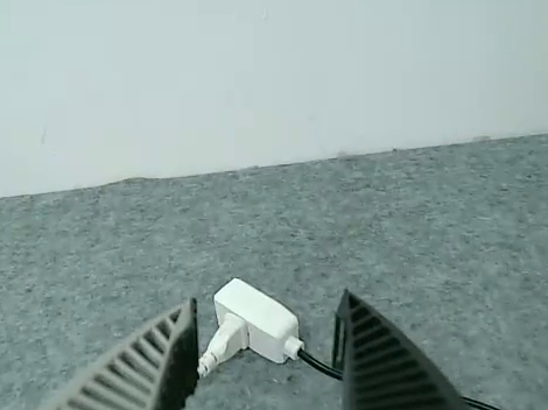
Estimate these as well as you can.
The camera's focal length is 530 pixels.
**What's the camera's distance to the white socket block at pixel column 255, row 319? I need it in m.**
Around 0.284 m.

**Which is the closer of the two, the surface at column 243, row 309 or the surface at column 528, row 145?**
The surface at column 243, row 309.

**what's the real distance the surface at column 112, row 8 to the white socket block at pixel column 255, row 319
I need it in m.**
Around 0.248 m.

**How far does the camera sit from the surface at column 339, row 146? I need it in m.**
Around 0.466 m.

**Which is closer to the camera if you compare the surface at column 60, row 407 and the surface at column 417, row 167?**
The surface at column 60, row 407.

